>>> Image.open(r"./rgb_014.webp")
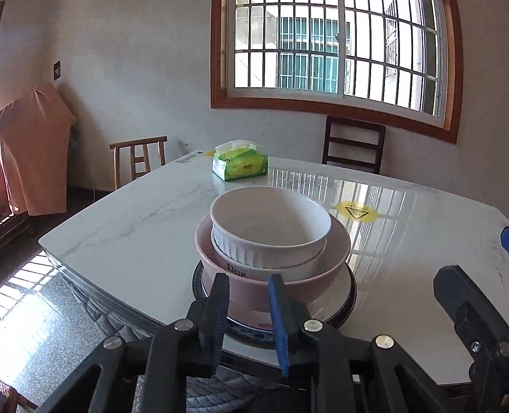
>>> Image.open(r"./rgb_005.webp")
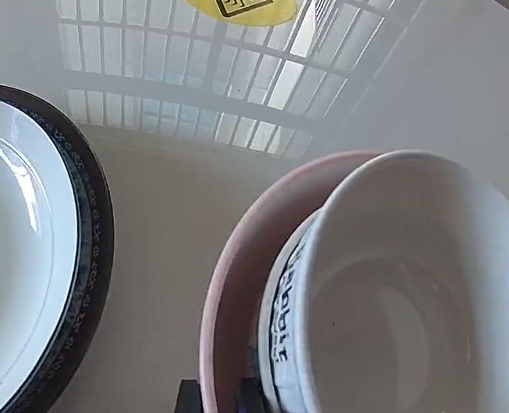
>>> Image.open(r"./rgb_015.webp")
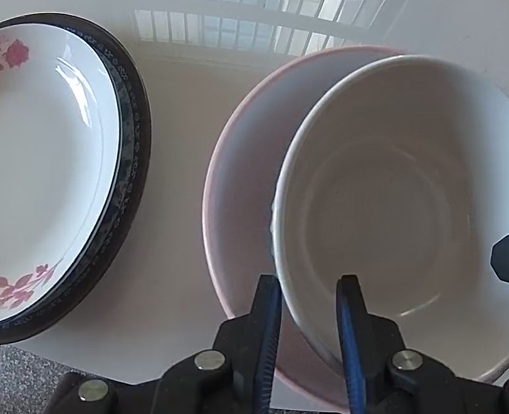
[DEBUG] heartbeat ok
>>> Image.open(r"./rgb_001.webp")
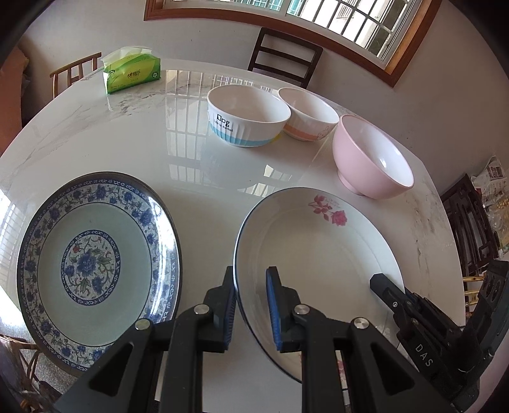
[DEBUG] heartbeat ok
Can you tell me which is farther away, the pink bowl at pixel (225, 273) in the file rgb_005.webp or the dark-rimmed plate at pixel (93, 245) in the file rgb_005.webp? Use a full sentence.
Of the pink bowl at pixel (225, 273) in the file rgb_005.webp and the dark-rimmed plate at pixel (93, 245) in the file rgb_005.webp, the more distant from the viewpoint is the dark-rimmed plate.

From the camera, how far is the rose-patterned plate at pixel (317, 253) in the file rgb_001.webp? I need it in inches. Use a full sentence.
The rose-patterned plate at pixel (317, 253) in the file rgb_001.webp has a depth from the camera of 6.6 inches.

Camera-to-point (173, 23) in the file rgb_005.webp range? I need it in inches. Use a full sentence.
From the lens, point (173, 23) in the file rgb_005.webp is about 11.1 inches away.

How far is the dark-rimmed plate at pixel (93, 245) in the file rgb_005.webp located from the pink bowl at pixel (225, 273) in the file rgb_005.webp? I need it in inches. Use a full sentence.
The 3D distance between the dark-rimmed plate at pixel (93, 245) in the file rgb_005.webp and the pink bowl at pixel (225, 273) in the file rgb_005.webp comes to 2.4 inches.

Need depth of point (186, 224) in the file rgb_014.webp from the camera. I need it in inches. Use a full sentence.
The range from the camera to point (186, 224) in the file rgb_014.webp is 16.6 inches.

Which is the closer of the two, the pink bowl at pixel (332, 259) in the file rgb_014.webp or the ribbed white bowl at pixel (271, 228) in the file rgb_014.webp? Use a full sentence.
The pink bowl at pixel (332, 259) in the file rgb_014.webp and the ribbed white bowl at pixel (271, 228) in the file rgb_014.webp differ in depth, and the closer of them is the pink bowl.

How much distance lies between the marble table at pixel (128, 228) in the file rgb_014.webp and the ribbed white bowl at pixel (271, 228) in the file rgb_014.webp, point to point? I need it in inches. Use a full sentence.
Measured point to point, the marble table at pixel (128, 228) in the file rgb_014.webp and the ribbed white bowl at pixel (271, 228) in the file rgb_014.webp are 11.8 inches apart.

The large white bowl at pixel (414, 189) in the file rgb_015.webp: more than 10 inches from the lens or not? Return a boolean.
False

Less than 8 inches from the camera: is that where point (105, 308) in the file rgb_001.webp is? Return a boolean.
True

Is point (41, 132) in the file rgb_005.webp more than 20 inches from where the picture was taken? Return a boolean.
False

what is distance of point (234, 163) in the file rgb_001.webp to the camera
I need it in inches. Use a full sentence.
The camera depth at point (234, 163) in the file rgb_001.webp is 9.6 inches.

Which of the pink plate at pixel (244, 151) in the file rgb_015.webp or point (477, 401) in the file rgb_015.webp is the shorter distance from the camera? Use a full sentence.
Comparing the pink plate at pixel (244, 151) in the file rgb_015.webp with point (477, 401) in the file rgb_015.webp, the nearer to the camera is point (477, 401) in the file rgb_015.webp.

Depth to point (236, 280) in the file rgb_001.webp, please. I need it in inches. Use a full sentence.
The camera is separated from point (236, 280) in the file rgb_001.webp by 4.0 inches.

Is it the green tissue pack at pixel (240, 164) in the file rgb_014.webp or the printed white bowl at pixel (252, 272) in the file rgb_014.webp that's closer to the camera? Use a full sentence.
Measured from the camera, the closer of the green tissue pack at pixel (240, 164) in the file rgb_014.webp and the printed white bowl at pixel (252, 272) in the file rgb_014.webp is the printed white bowl.

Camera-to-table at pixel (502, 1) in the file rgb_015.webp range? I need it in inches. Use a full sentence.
The z-distance from the camera to the table at pixel (502, 1) in the file rgb_015.webp is 11.5 inches.

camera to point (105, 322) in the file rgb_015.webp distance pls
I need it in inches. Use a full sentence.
The z-distance from the camera to point (105, 322) in the file rgb_015.webp is 7.3 inches.

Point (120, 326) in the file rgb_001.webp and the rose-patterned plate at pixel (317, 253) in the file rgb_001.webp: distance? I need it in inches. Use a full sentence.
Going straight from point (120, 326) in the file rgb_001.webp to the rose-patterned plate at pixel (317, 253) in the file rgb_001.webp covers 7.4 inches.

